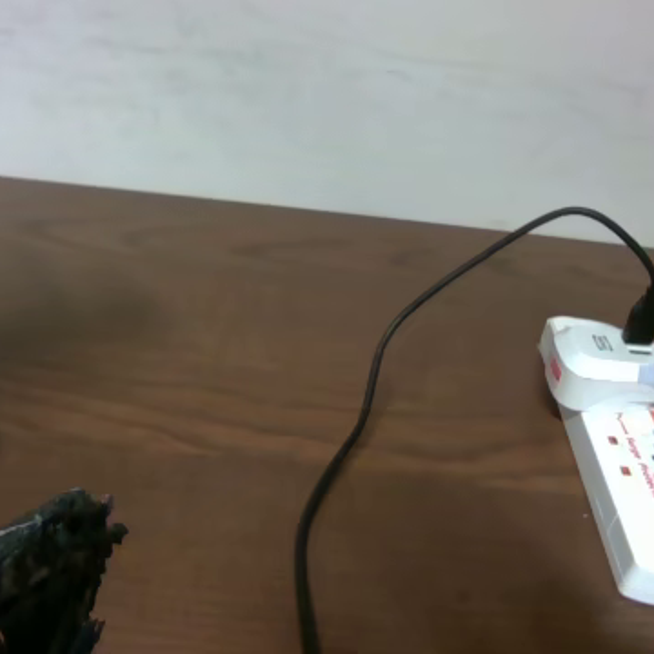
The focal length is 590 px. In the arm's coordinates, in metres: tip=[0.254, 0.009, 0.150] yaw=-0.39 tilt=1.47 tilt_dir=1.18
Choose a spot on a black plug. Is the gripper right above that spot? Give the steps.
Black plug: pixel (644, 320)
Where the gripper would land: below the image
Gap right in the image ≈ 0.171 m
Gap up in the image ≈ 0.260 m
Image right, in the arm's axes = (cos(yaw), sin(yaw)) = (cos(-0.39), sin(-0.39)) = (0.925, -0.380)
Image up, in the arm's axes = (-sin(yaw), cos(yaw)) = (0.380, 0.925)
Move = gap right × image right + gap up × image up = 0.171 × (0.925, -0.380) + 0.260 × (0.380, 0.925) = (0.257, 0.176) m
New position = tip + move = (0.254, 0.009) + (0.257, 0.176) = (0.511, 0.185) m
Length of the move = √(0.257² + 0.176²) = 0.311 m
Lined up (within 0.02 m)? 0.311 ≥ 0.02, so no
